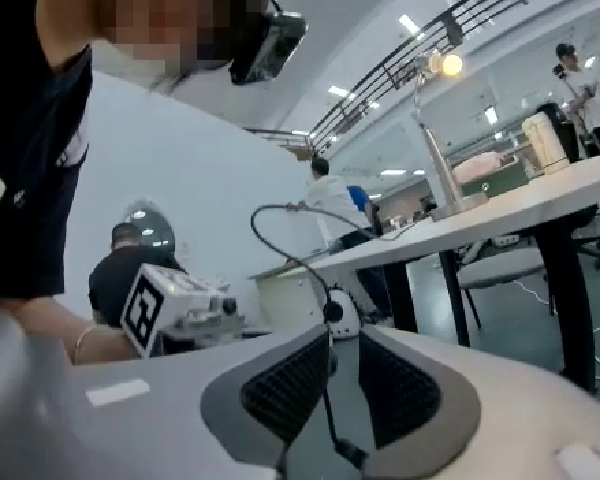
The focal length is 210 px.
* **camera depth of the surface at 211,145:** 195 cm.
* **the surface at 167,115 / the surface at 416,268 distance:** 365 cm.
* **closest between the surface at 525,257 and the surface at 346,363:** The surface at 525,257.
